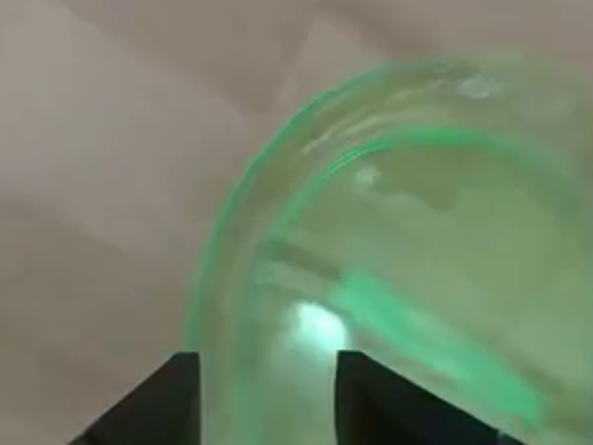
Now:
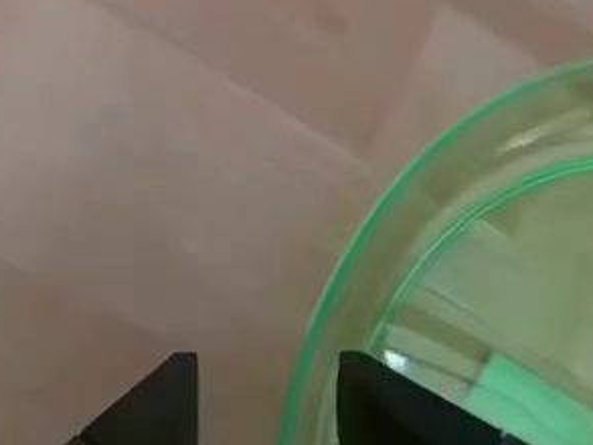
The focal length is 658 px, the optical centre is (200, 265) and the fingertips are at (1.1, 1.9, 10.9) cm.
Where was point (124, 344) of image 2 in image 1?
[90, 252]
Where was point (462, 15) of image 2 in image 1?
[330, 21]
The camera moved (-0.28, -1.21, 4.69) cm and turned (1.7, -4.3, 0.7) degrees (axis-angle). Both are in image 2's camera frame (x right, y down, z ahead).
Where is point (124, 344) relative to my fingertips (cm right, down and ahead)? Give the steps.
Match in image 1: (90, 252)
Lens distortion: small
With the camera's turn undone = (90, 252) rotated by (-1.7, 4.3, -0.7) degrees = (140, 273)
Disparity in y = 273 - 344 = -71 px
Pixels from centre = 273 - 265 = 8 px
Depth = (focal length * move down - pixels from centre * move ahead) / disparity = (658 * (-1.21) - 8 * 4.69) / (-71) = (-796.18 - 37.52) / (-71) = -833.7 / (-71) = 11.7 cm
Right of the camera = (x - centre x) * depth / focal length = (124 - 200) * 11.7 / 658 = -1.4 cm
Down from the camera = (y - centre y) * depth / focal length = (344 - 265) * 11.7 / 658 = 1.4 cm
Offset = (right, down, depth) - fingertips = (-1.4, 1.4, 11.7) - (1.1, 1.9, 10.9) = (-2.5, -0.5, 0.8) cm
Is that point where the fingertips would close? maybe
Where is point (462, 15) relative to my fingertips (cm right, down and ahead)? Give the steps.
Match in image 1: (330, 21)
Lens distortion: small
With the camera's turn undone = (330, 21) rotated by (-1.7, 4.3, -0.7) degrees = (378, 37)
Disparity in x = 378 - 462 = -84 px
Pixels from centre = 378 - 200 = 178 px
Depth = (focal length * move right - pixels from centre * move ahead) / disparity = (658 * (-0.28) - 178 * 4.69) / (-84) = (-184.24 - 834.82) / (-84) = -1019.06 / (-84) = 12.1 cm
Right of the camera = (x - centre x) * depth / focal length = (462 - 200) * 12.1 / 658 = 4.8 cm
Down from the camera = (y - centre y) * depth / focal length = (15 - 265) * 12.1 / 658 = -4.6 cm
Offset = (right, down, depth) - fingertips = (4.8, -4.6, 12.1) - (1.1, 1.9, 10.9) = (3.7, -6.5, 1.2) cm
Is that point where the fingertips would close? no
